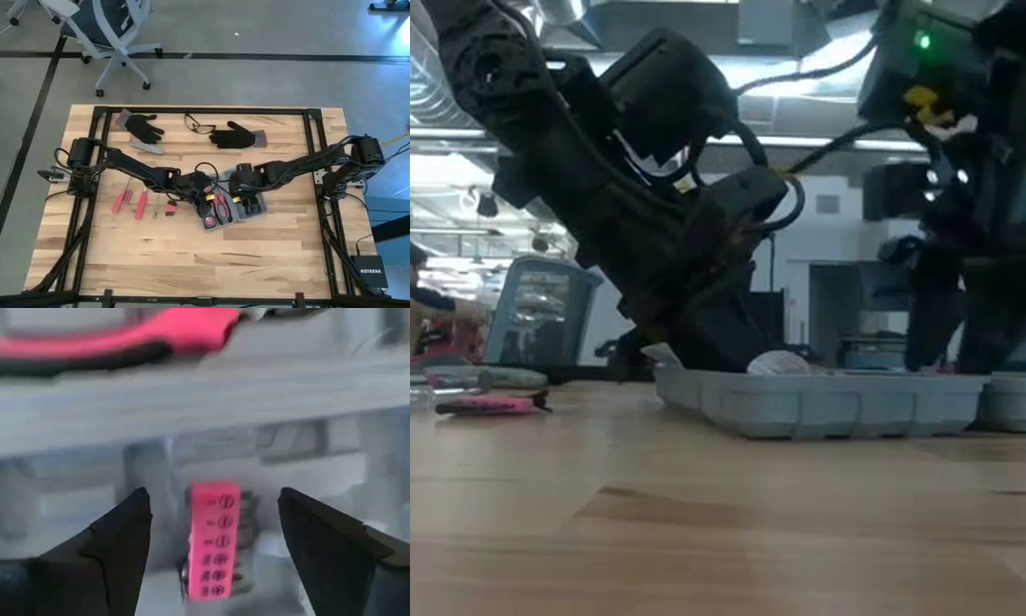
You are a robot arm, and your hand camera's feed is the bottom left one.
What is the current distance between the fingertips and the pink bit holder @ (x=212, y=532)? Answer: The fingertips are 1.1 centimetres from the pink bit holder @ (x=212, y=532).
